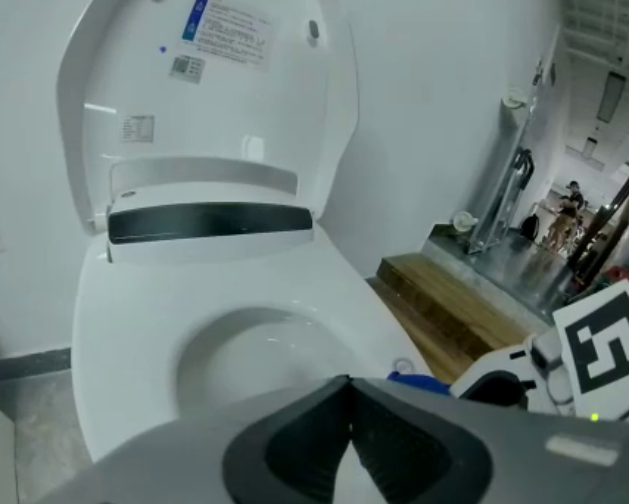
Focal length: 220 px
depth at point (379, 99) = 57.8 centimetres
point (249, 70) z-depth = 31.3 centimetres
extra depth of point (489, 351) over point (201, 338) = 40.7 centimetres
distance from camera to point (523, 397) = 11.0 centimetres
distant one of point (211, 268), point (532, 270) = point (532, 270)
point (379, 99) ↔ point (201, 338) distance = 72.6 centimetres
